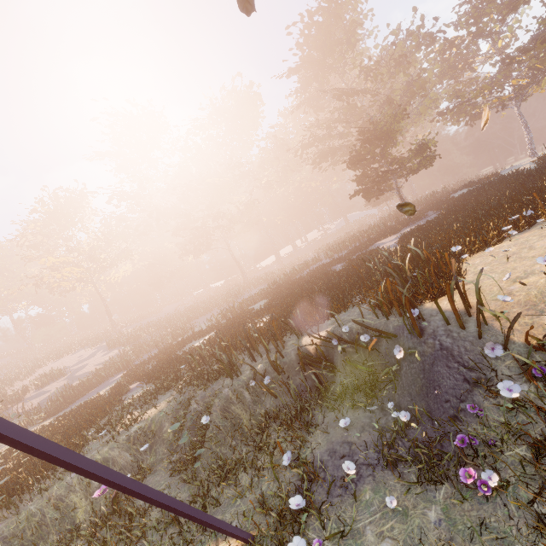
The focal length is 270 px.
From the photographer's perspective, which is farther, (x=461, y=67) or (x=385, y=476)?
(x=461, y=67)

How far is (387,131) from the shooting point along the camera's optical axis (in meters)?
20.1

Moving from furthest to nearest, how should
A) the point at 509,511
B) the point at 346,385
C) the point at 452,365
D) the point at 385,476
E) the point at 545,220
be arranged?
the point at 545,220, the point at 346,385, the point at 452,365, the point at 385,476, the point at 509,511

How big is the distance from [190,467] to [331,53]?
41484mm

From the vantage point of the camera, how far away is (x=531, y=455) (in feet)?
10.1

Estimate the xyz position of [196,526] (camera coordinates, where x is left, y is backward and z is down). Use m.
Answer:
(1.43, -5.12, 4.76)

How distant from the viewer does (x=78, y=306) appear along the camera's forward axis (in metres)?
75.3

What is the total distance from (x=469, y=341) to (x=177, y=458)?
799 cm

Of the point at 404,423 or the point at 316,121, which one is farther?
the point at 316,121

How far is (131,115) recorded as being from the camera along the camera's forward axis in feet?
167

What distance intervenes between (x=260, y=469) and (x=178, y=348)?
17.5 m

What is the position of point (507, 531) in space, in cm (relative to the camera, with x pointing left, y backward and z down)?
(-254, -296, 281)

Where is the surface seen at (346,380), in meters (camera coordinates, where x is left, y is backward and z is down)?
(-1.90, -7.05, 2.76)

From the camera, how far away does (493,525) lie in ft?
10.1

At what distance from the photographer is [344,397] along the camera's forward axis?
611cm

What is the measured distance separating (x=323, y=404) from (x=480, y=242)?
6806mm

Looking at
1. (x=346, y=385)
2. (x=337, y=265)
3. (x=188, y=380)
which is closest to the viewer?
(x=346, y=385)

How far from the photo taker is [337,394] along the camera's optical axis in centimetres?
693

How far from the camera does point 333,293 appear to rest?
11.8 m

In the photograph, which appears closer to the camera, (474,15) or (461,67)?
(474,15)

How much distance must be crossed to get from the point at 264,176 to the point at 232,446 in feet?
165

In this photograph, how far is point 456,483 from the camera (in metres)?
3.68

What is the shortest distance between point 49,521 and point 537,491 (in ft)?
34.1
